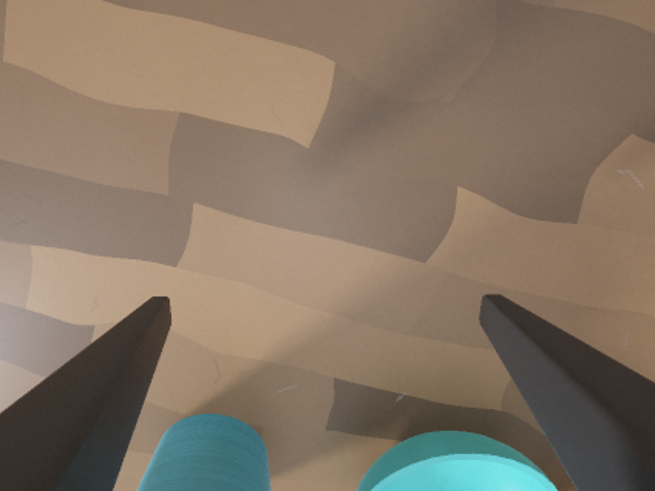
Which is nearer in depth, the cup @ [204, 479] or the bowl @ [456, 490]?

The cup.

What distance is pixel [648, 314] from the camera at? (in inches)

7.7 inches.

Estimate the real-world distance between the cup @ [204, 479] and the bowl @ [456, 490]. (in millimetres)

118 millimetres.

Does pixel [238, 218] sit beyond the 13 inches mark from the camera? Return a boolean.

False

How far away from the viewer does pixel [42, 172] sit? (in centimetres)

14.9 centimetres.

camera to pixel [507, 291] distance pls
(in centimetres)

18.6 centimetres.

